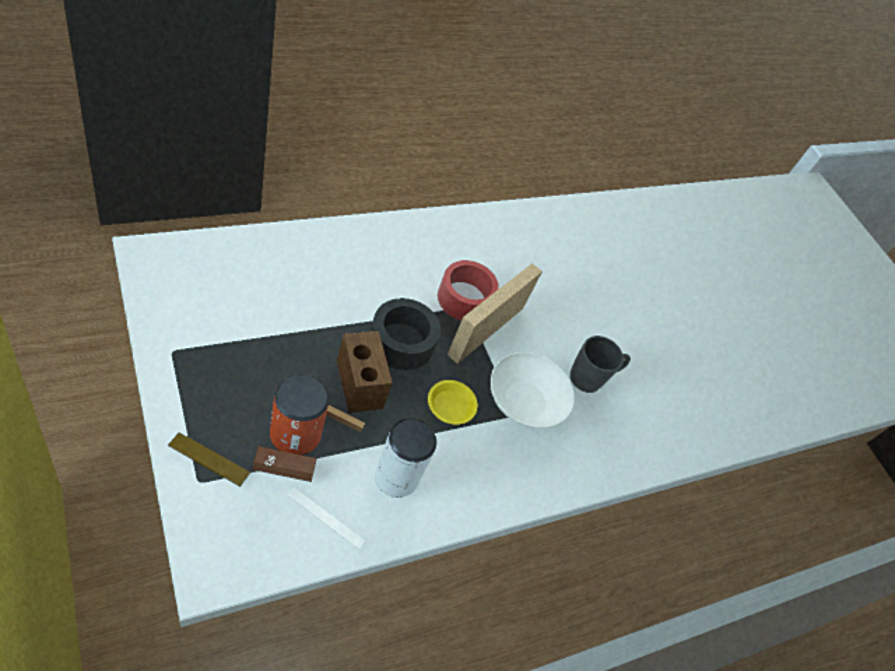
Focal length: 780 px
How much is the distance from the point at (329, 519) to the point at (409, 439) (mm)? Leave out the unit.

164

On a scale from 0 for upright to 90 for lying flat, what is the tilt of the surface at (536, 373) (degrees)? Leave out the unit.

53

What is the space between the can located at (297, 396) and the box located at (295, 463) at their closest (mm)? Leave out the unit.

7

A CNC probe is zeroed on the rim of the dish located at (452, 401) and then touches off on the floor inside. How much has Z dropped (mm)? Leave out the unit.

12

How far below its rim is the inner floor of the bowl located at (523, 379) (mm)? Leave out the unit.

35

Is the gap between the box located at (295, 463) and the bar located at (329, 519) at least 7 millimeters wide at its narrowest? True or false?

true

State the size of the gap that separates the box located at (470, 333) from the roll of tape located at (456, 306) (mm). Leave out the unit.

10

